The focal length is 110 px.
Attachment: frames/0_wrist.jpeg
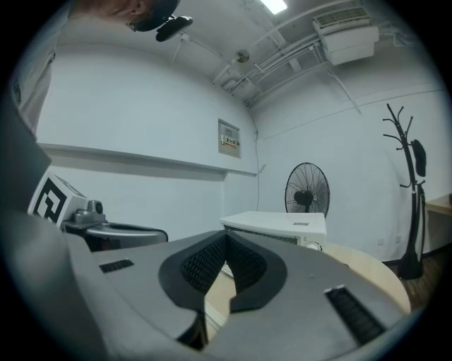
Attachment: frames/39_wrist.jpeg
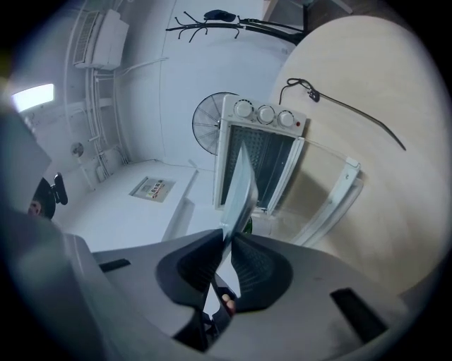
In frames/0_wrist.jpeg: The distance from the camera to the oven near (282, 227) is 11.5 inches.
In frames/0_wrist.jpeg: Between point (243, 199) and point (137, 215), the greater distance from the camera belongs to point (243, 199).
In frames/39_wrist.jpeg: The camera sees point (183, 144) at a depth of 67.1 inches.
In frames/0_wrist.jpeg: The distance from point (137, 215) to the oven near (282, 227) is 45.5 inches.
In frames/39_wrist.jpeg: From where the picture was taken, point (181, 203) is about 50.2 inches away.
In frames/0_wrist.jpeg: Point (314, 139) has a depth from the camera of 48.3 inches.
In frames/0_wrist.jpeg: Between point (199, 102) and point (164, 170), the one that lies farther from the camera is point (199, 102).
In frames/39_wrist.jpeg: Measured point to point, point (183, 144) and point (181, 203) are 39.2 inches apart.
